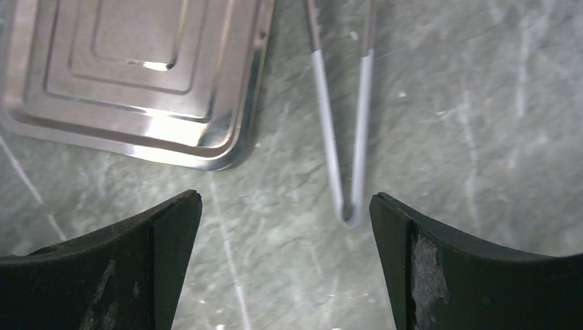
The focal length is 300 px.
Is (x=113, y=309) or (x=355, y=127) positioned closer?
(x=113, y=309)

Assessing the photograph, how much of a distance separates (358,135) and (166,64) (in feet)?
0.626

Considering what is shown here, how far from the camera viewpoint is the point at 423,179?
0.256 meters

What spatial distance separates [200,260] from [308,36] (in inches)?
8.95

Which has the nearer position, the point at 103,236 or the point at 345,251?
the point at 103,236

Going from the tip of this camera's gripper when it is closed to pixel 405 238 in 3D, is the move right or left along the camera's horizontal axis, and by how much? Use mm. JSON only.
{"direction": "right", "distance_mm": 43}

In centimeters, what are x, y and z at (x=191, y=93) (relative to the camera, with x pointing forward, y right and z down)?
(27.8, -9.8, -6.5)

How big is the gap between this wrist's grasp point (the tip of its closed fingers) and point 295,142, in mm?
124

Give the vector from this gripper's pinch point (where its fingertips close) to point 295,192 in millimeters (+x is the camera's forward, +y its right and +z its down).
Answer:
(118, 4, 7)

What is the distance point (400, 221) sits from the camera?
4.14 inches

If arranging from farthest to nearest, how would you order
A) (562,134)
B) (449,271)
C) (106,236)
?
(562,134)
(106,236)
(449,271)

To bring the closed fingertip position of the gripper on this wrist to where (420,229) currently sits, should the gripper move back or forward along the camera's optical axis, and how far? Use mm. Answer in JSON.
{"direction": "back", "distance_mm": 56}

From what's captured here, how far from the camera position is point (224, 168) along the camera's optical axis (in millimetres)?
274

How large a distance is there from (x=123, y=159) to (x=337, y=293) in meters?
0.236

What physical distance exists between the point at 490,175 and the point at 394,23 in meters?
0.154

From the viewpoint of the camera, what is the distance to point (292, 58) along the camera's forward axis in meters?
0.268

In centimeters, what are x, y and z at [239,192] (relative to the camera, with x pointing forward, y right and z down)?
(27.2, -5.2, 2.6)

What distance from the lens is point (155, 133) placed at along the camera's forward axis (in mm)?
281

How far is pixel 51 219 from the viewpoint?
292mm

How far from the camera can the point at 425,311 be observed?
0.087 m

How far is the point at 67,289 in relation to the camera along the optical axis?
0.064 m

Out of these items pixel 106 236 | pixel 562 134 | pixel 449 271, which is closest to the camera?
pixel 449 271

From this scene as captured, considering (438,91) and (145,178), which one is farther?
(145,178)

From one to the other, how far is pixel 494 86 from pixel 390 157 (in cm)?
10.5

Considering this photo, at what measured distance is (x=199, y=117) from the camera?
277mm

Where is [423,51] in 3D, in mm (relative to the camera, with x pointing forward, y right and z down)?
(257, 109, -97)

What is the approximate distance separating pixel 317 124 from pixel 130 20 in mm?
207
